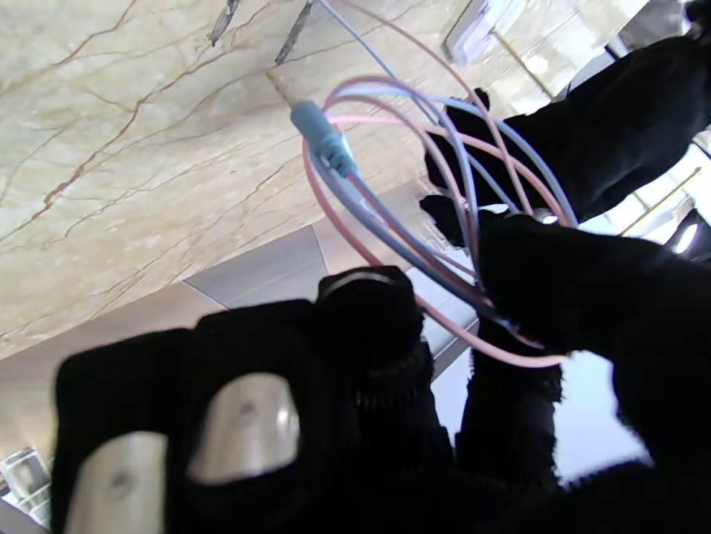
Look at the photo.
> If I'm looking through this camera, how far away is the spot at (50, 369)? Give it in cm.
43.5
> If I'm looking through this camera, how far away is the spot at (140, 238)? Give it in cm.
36.9
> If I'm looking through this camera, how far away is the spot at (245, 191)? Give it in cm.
41.0
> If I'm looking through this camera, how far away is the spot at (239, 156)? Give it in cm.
35.2
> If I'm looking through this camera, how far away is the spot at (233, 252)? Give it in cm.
51.7
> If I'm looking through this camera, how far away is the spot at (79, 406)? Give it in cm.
5.6
